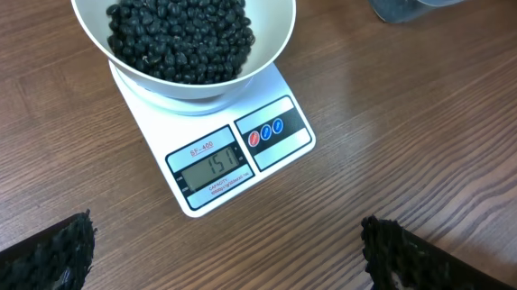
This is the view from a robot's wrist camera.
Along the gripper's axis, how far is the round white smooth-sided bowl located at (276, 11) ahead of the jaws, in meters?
0.203
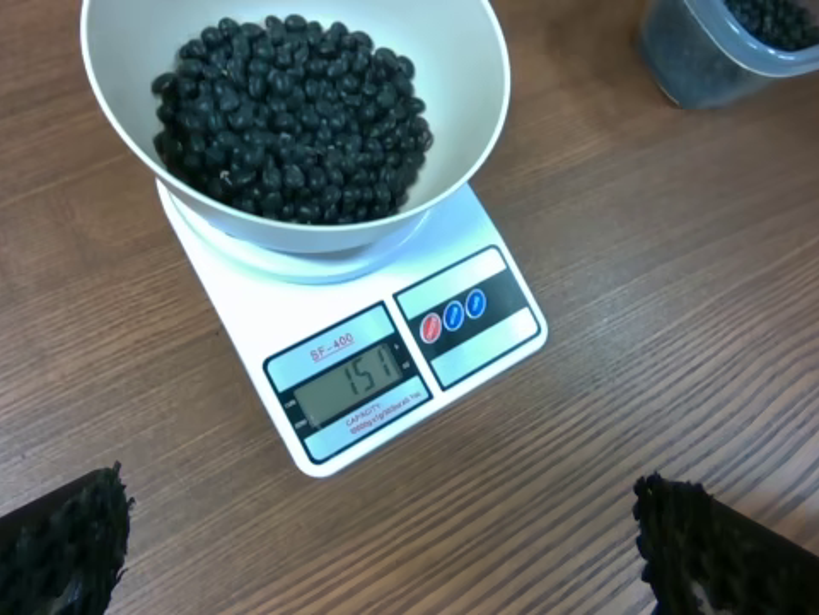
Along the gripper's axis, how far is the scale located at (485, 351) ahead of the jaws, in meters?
0.180
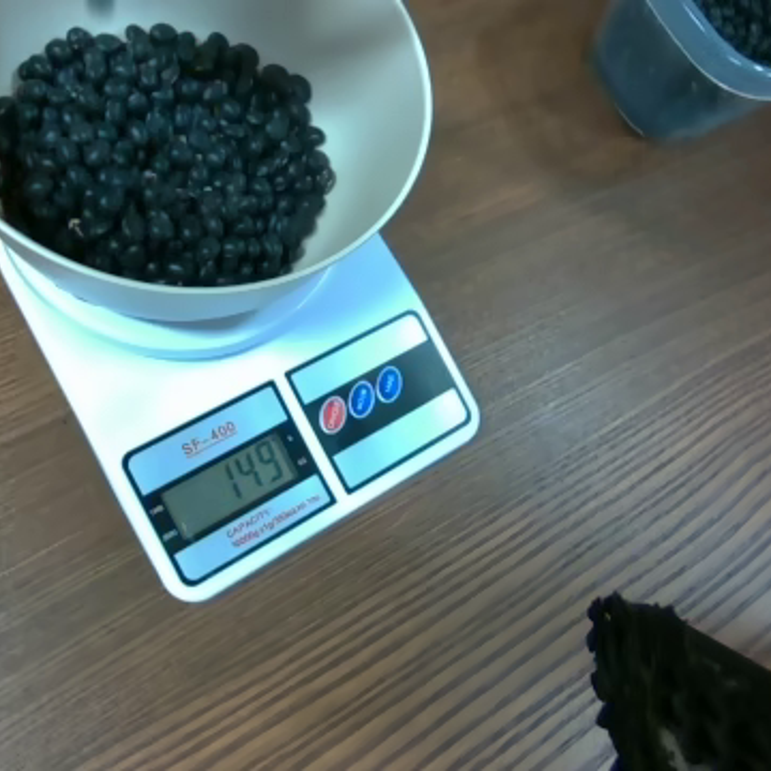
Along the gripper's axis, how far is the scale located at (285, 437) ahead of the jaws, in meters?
0.168
